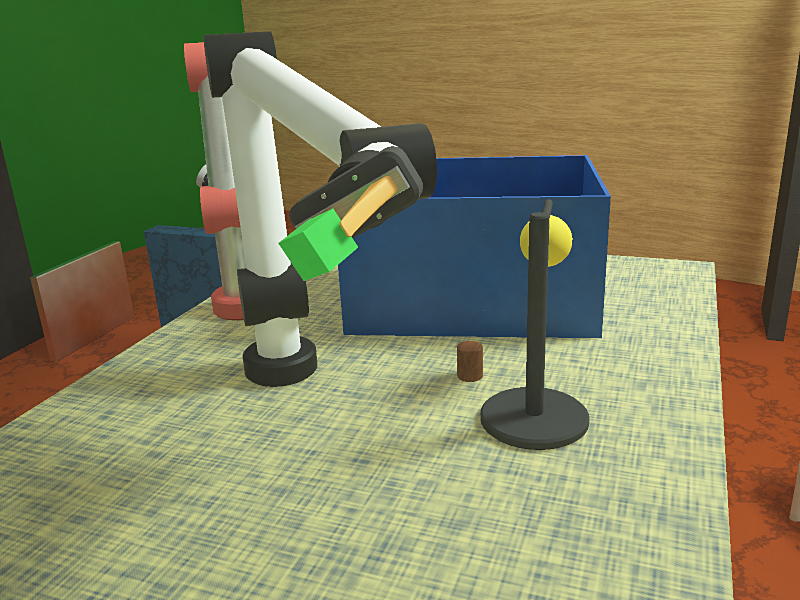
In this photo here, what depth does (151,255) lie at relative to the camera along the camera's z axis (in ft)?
9.225

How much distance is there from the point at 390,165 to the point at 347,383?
1.510ft

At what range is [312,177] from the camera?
523.3 centimetres

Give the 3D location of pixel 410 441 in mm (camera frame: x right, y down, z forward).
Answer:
(13, 169, 878)

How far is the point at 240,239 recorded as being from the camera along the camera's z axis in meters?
1.218

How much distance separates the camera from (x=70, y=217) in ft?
14.263

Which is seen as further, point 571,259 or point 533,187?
point 533,187

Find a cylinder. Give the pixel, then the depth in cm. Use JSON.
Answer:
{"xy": [470, 361], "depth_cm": 99.5}

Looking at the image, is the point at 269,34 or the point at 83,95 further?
the point at 83,95

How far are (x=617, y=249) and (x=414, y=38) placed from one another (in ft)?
5.656

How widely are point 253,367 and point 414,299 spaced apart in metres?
0.270

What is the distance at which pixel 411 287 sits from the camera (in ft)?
3.696

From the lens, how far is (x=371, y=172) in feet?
2.076

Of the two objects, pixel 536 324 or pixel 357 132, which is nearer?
pixel 357 132

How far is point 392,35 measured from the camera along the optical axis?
4.465m

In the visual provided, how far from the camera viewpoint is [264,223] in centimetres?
97.7

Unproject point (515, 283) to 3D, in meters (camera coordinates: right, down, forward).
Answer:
(0.173, -0.025, 1.103)

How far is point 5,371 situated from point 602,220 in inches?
115.12
